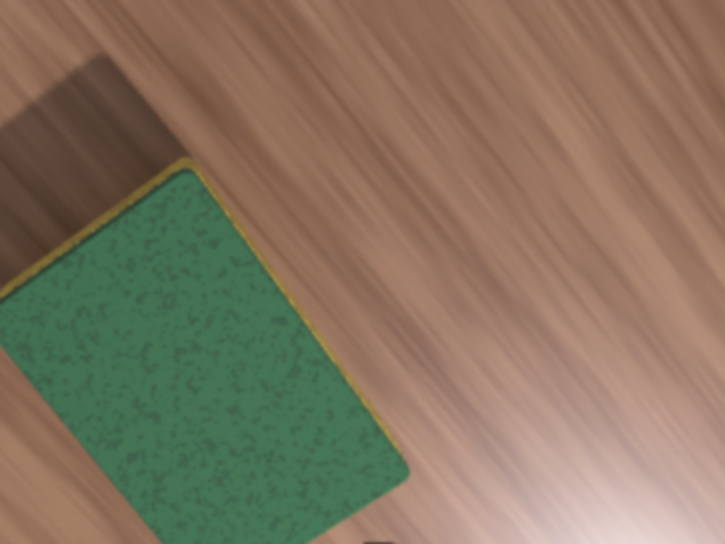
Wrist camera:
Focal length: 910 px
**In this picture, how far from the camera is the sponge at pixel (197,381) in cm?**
25.5 cm

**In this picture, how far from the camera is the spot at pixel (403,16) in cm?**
27.1 cm

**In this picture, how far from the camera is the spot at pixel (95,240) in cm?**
24.0 cm

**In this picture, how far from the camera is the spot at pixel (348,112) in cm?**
27.5 cm

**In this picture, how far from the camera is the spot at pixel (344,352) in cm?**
29.3 cm

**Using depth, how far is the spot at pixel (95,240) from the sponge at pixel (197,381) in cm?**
5.0 cm

